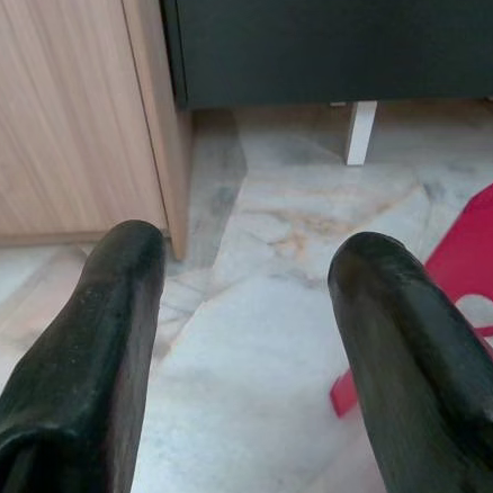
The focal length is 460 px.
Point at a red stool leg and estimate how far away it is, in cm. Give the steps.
Position in the image: (343, 395)
Opposite edges: (339, 377), (347, 411)
Apparent size = √((347 − 339)² + (411 − 377)²) = 35 px
Actual size ≈ 4.6 cm
Depth = focal length × actual size ÷ apparent size = 460 × 4.6 ÷ 35 = 60.5 cm
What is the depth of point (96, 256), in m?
0.090
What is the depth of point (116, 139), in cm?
65.0
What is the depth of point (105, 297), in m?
0.071
